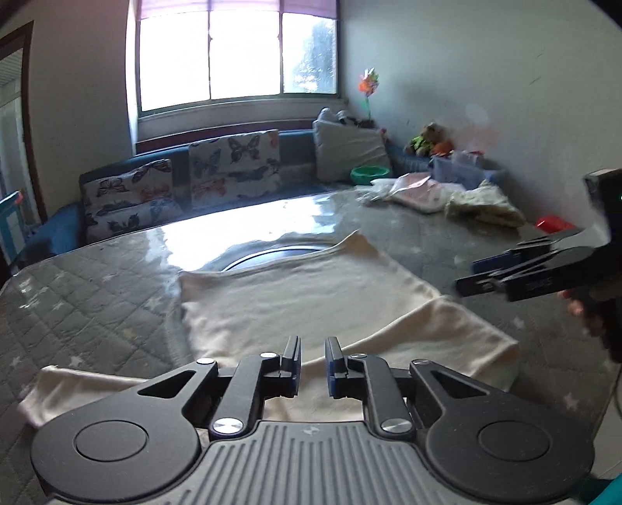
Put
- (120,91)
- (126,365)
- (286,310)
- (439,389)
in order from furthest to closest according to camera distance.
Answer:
(120,91), (286,310), (126,365), (439,389)

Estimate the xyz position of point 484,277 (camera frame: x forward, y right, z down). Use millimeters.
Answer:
(229, 155, 5)

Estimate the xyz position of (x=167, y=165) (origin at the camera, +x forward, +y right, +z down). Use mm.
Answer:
(1517, -881, -652)

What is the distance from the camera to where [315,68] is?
243.4 centimetres

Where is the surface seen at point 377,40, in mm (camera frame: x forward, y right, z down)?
(1901, 576, -2059)

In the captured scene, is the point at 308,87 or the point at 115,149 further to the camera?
the point at 308,87

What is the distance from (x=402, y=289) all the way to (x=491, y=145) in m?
1.737

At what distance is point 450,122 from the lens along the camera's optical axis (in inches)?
66.28

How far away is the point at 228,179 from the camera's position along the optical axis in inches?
65.53

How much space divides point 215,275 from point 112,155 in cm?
177.8

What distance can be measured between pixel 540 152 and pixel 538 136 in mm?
98

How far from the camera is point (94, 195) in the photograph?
131.5 cm

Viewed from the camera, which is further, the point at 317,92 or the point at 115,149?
the point at 317,92

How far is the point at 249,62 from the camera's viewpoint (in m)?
2.140

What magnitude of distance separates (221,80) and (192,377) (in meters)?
2.827

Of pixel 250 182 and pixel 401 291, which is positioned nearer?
pixel 401 291

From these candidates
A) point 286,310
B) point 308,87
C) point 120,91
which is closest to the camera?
point 286,310

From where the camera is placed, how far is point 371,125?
7.797 ft

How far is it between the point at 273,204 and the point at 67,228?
4.101 ft

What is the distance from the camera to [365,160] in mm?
1968

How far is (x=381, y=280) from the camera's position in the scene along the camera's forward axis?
366 mm

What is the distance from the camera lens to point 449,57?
4.671 ft

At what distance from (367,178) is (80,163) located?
1900 mm
